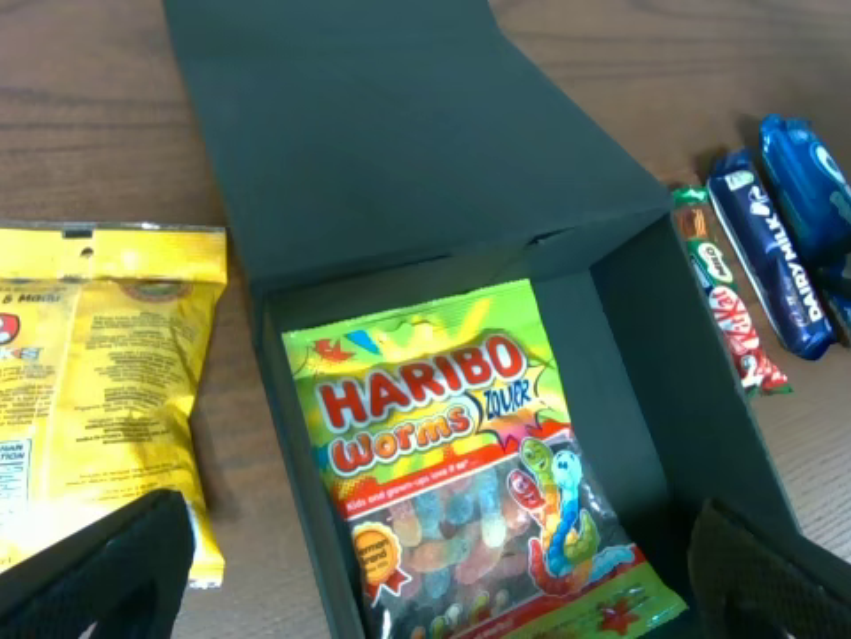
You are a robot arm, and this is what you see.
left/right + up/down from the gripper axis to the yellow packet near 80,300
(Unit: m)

0.150 meters left; 0.026 meters down

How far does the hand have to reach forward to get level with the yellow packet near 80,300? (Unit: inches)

about 5.8 inches

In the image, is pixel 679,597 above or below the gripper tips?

below

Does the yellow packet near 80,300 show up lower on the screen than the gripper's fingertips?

no

